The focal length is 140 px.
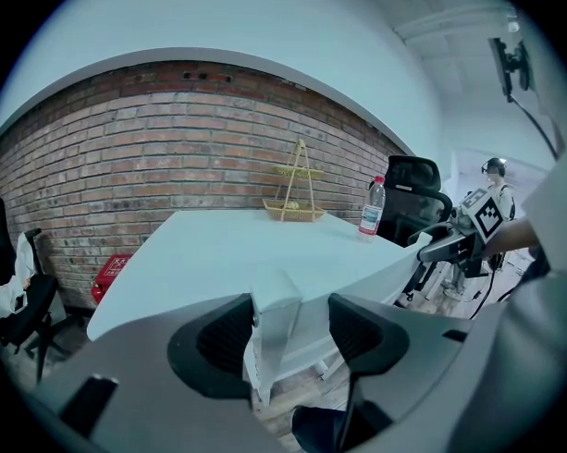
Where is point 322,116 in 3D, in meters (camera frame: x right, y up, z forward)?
(0.220, 0.637, 0.670)

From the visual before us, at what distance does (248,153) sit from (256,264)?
572 mm

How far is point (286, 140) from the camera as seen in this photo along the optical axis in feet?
2.131

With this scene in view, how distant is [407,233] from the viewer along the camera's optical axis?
0.634m

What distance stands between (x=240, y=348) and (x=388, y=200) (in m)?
0.932

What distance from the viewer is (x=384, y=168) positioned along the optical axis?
1.039 meters

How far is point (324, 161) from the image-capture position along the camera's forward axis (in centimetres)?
77.6

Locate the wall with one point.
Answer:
[131,127]

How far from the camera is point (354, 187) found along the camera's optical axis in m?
0.951

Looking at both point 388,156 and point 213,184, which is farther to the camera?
point 388,156

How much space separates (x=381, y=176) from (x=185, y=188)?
1.431m

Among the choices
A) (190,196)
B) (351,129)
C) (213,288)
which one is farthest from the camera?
(351,129)

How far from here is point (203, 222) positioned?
46.2cm

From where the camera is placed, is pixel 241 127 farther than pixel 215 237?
Yes

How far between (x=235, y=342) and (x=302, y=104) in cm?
91.0

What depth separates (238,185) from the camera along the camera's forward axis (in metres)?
0.635

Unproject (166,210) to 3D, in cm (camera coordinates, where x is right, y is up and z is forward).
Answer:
(-53.0, 7.3, 53.4)

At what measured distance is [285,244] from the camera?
0.315 metres
